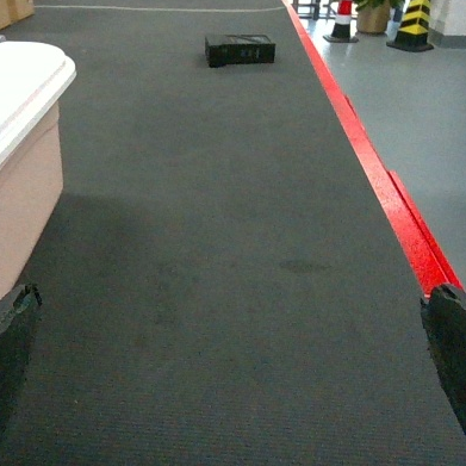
[INFO] the table @ (213,204) or the small black rectangular block @ (240,50) farther away: The small black rectangular block.
[INFO] the small black rectangular block @ (240,50) longest dimension: 148 mm.
[INFO] point-to-point distance the small black rectangular block @ (240,50)–the table @ (213,204): 530 mm.
